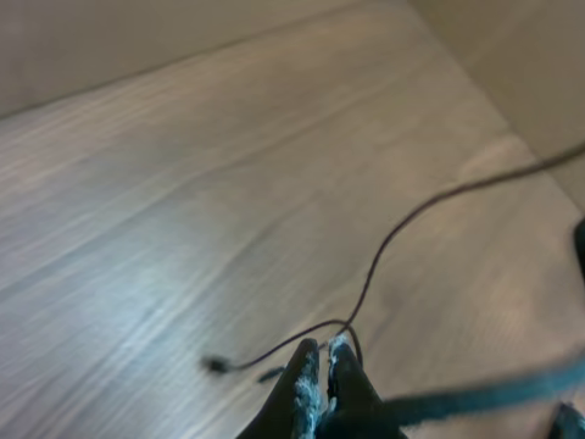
The estimated depth of the spot at pixel (349, 367) from the camera is eight centimetres.
Looking through the camera, the spot at pixel (45, 376) is about thirty-seven centimetres away.
Checking the spot at pixel (123, 311) against the spot at pixel (525, 268), the farther from the camera turns out to be the spot at pixel (525, 268).
From the lens, the spot at pixel (367, 144) is about sixty-three centimetres away.
The camera sees the spot at pixel (545, 81) at a depth of seventy-three centimetres.
From the viewpoint of this photo, the spot at pixel (557, 324) is sixty-four centimetres away.
